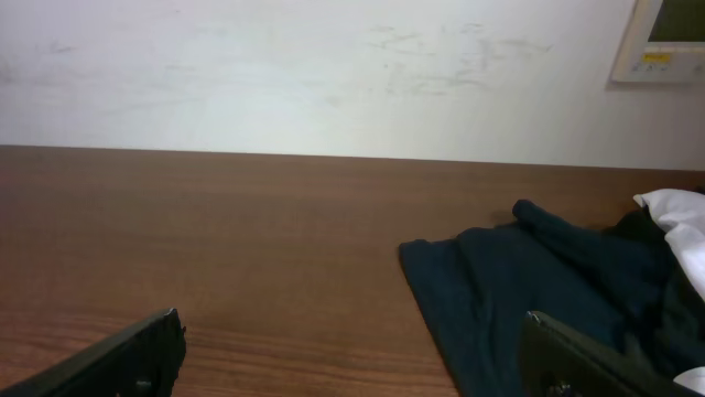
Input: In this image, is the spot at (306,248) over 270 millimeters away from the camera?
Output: Yes.
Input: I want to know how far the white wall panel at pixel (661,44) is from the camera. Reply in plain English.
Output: About 501 millimeters from the camera.
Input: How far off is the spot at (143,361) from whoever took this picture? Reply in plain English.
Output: That's 77 millimeters.
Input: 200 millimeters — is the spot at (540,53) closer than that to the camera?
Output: No.
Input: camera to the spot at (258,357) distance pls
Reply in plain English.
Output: About 282 millimeters.
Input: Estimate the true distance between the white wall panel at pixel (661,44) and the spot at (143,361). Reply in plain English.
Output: Close to 692 millimeters.
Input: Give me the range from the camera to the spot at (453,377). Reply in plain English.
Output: 269 millimeters, roughly.
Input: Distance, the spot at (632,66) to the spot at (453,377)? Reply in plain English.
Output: About 531 millimeters.
